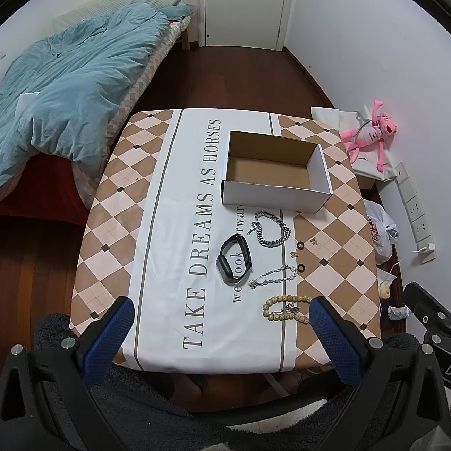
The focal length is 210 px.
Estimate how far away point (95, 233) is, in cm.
34.8
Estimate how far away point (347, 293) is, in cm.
31.8
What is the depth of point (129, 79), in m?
0.486
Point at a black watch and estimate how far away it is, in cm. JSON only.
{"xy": [225, 271], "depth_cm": 30.0}
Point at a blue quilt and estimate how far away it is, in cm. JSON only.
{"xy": [102, 74], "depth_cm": 37.9}
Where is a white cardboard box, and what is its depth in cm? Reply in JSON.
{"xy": [270, 171], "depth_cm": 40.4}
